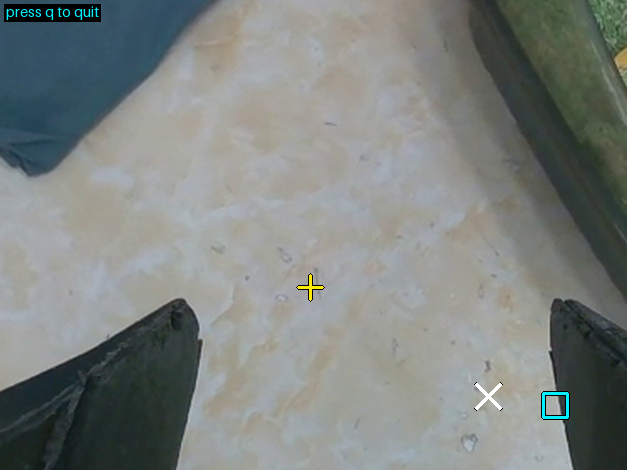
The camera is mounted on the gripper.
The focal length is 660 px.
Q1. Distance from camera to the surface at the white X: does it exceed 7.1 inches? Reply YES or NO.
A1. YES.

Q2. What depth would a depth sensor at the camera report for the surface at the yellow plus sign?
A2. 14.8 inches.

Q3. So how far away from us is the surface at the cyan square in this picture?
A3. 14.0 inches.

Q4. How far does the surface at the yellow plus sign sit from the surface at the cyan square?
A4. 6.0 inches.

